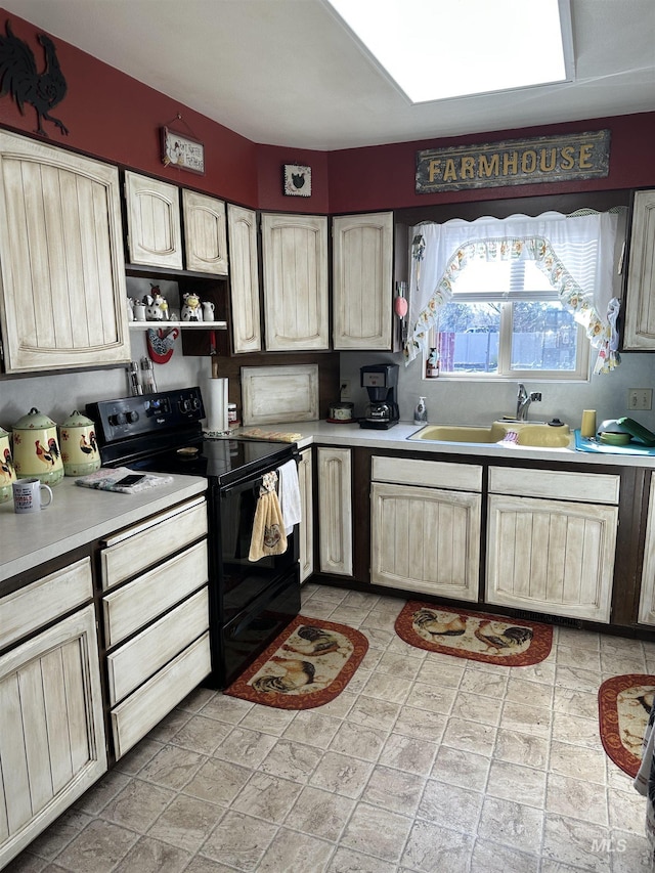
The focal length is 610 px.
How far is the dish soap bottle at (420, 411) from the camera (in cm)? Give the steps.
Opposite edges: (420, 396), (420, 423)
Real size: about 16.1 cm
Size in pixels = 423 - 396 = 27 px
Distance = focal length * real size / size in pixels = 610 * 16.1 / 27 = 363.7 cm
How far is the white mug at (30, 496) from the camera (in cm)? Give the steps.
Opposite edges: (12, 496), (53, 496)
Real size: about 12.7 cm
Size in pixels = 53 - 12 = 41 px
Distance = focal length * real size / size in pixels = 610 * 12.7 / 41 = 189.0 cm
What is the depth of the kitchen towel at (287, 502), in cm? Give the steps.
Opposite edges: (285, 462), (292, 531)
Real size: about 33.1 cm
Size in pixels = sqrt((292 - 285)^2 + (531 - 462)^2) = 69 px
Distance = focal length * real size / size in pixels = 610 * 33.1 / 69 = 292.6 cm
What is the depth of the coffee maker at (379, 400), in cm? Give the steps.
Opposite edges: (379, 363), (380, 429)
Real size: about 38.1 cm
Size in pixels = sqrt((380 - 379)^2 + (429 - 363)^2) = 66 px
Distance = focal length * real size / size in pixels = 610 * 38.1 / 66 = 352.1 cm
